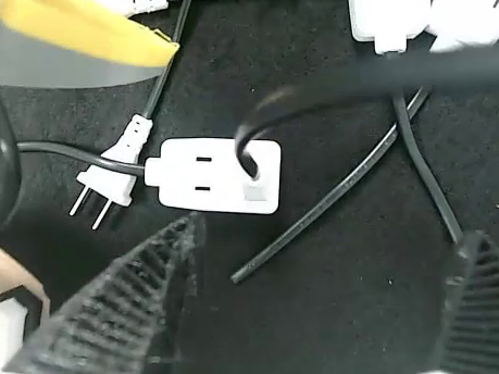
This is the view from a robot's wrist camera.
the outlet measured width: 3.0 centimetres
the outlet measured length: 5.7 centimetres
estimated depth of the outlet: 20.0 centimetres
